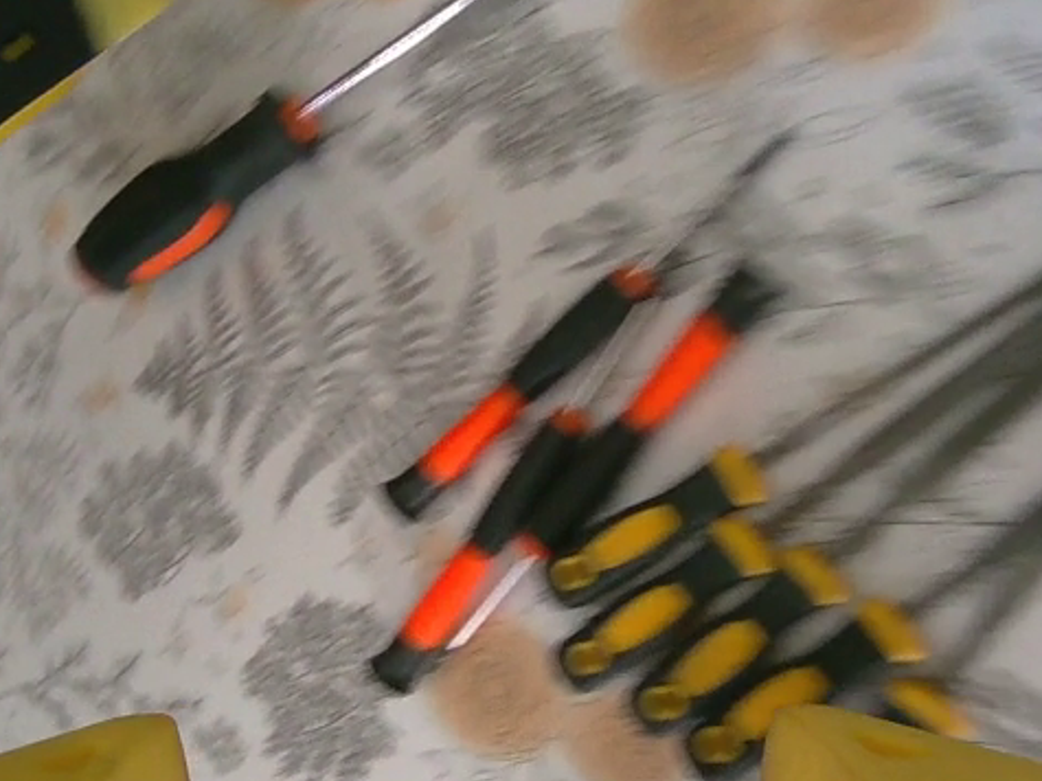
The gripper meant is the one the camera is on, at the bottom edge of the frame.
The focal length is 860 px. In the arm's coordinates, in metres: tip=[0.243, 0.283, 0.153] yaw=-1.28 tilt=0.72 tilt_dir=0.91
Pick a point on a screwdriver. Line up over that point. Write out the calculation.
Screwdriver: pixel (593, 319)
Where the gripper would land: (711, 631)
Offset right in the image: about -0.026 m
Offset up in the image: about 0.080 m
Image right, in the arm's axes = (cos(yaw), sin(yaw)) = (cos(-1.28), sin(-1.28)) = (0.287, -0.958)
Image up, in the arm's axes = (-sin(yaw), cos(yaw)) = (0.958, 0.287)
Move = offset right * image right + offset up * image up = -0.026 * (0.287, -0.958) + 0.080 * (0.958, 0.287) = (0.069, 0.048) m
New position = tip + move = (0.243, 0.283) + (0.069, 0.048) = (0.312, 0.331) m
Distance to move = sqrt(0.069^2 + 0.048^2) = 0.084 m
Lined up already (within 0.02 m)? 0.084 >= 0.02, so no
